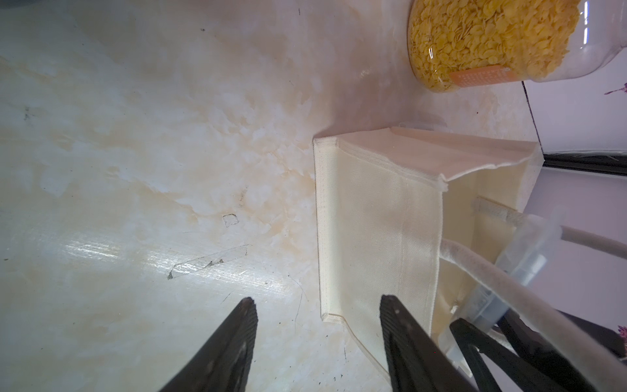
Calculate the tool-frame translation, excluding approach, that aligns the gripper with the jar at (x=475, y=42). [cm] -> right by 16.6 / up by 11.2
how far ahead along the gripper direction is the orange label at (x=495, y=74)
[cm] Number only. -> 20.5
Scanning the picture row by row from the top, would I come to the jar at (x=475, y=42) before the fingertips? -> yes
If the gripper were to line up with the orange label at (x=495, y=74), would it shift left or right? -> right
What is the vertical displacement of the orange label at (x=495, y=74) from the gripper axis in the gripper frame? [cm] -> up by 8.4
